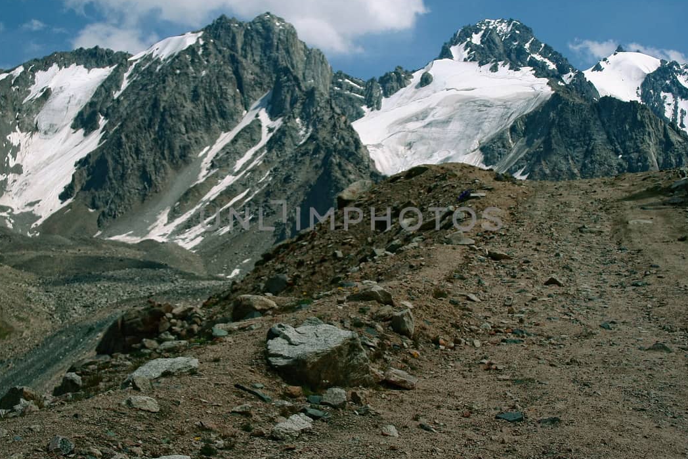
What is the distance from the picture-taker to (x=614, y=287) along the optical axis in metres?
20.1

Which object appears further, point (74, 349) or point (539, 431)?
point (74, 349)

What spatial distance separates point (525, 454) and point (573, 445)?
2.56 ft

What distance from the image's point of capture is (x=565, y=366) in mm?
14314

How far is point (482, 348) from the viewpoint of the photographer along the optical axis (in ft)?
51.6

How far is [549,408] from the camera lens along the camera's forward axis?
1217 cm

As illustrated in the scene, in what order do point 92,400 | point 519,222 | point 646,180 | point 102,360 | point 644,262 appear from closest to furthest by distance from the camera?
point 92,400
point 102,360
point 644,262
point 519,222
point 646,180

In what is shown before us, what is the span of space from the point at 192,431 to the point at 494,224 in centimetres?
1829

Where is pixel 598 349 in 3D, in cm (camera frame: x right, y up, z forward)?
(525, -248, 1521)

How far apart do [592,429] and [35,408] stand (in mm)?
9110

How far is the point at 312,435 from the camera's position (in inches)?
431

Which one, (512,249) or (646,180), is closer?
(512,249)

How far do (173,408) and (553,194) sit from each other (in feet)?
86.5

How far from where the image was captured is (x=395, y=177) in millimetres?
32979

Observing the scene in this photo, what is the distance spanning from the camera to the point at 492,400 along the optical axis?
41.6 feet

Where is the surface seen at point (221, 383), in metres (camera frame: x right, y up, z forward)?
(-1.98, -2.48, 11.96)

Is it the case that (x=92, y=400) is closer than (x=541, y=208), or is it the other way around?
(x=92, y=400)

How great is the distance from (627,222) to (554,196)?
630 centimetres

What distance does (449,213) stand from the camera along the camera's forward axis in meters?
27.2

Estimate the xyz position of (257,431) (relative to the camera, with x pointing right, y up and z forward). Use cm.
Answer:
(-125, -291, 1071)

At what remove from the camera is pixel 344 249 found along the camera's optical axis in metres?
25.5

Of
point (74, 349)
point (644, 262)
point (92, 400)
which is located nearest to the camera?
point (92, 400)

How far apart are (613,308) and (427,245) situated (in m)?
6.90
